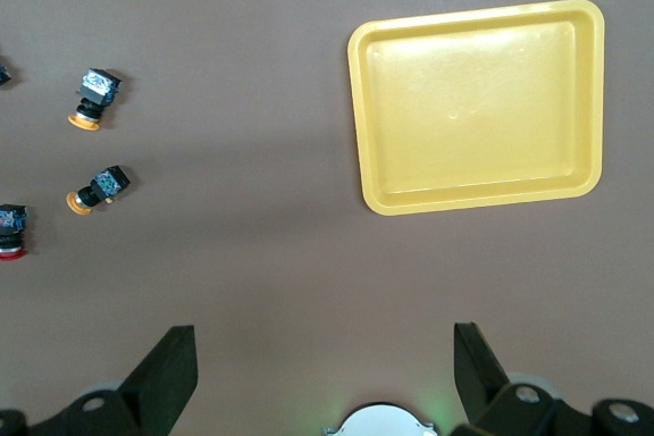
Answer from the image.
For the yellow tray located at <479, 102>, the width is 33.1 cm.
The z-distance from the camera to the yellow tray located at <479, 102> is 61.2 cm.
